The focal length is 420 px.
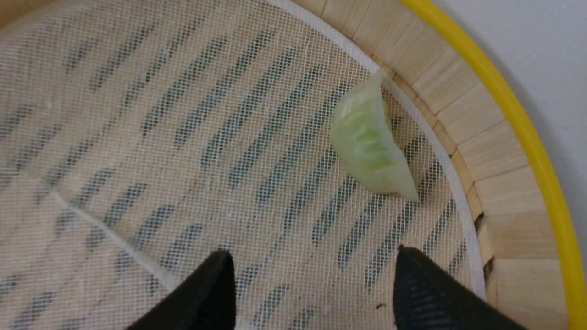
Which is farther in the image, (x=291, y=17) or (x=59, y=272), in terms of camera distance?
(x=291, y=17)

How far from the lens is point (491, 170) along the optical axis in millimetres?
160

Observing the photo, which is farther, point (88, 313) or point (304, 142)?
point (304, 142)

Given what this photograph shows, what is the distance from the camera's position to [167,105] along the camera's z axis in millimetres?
161

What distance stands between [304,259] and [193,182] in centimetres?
5.1

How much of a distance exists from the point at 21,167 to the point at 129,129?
0.04 meters

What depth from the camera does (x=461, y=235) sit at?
0.542 feet

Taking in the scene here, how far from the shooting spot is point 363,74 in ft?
0.57

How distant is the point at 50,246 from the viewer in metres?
0.14

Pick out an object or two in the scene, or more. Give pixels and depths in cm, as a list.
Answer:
- liner (183,138): 16.0 cm
- lone green dumpling (369,146): 16.0 cm

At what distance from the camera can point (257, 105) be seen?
16.7 cm

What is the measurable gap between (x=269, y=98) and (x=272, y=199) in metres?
0.04

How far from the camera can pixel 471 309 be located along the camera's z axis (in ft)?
0.27

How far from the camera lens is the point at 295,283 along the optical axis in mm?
154

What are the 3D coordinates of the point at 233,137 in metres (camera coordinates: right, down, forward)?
(-0.027, -0.014, 0.163)

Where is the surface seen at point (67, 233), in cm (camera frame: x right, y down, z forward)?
(-8.1, 2.1, 14.5)

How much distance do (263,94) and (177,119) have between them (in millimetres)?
35
